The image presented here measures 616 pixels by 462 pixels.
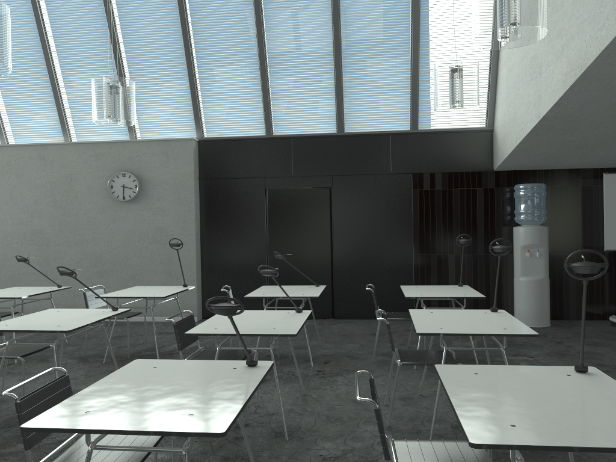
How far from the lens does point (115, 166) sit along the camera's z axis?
7450mm

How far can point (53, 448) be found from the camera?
126 inches

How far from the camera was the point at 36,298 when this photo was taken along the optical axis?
300 inches

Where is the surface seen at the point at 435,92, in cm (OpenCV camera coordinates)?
(105, -114, 438)

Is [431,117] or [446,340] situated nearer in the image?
[446,340]

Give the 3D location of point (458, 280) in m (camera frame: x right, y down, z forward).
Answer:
(2.00, 0.65, 7.12)

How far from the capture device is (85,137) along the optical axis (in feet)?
25.2

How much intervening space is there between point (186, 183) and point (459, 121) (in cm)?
379

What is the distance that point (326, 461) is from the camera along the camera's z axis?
298 cm

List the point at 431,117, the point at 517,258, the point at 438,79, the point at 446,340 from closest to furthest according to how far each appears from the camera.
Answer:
the point at 438,79
the point at 446,340
the point at 517,258
the point at 431,117

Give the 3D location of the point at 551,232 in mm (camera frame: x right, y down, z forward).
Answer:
(3181, 20, 6973)

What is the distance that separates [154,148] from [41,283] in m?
2.53

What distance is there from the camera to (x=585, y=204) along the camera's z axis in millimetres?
6920

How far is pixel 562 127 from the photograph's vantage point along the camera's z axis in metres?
5.37

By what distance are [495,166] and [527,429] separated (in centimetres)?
577

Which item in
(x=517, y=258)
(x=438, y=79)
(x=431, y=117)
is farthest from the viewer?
(x=431, y=117)

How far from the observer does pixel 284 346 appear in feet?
19.0

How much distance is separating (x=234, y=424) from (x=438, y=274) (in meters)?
4.30

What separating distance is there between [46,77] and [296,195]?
390 cm

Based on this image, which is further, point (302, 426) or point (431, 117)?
point (431, 117)

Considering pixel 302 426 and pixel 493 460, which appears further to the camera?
pixel 302 426

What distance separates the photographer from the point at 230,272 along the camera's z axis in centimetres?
750

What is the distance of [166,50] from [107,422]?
6326 mm
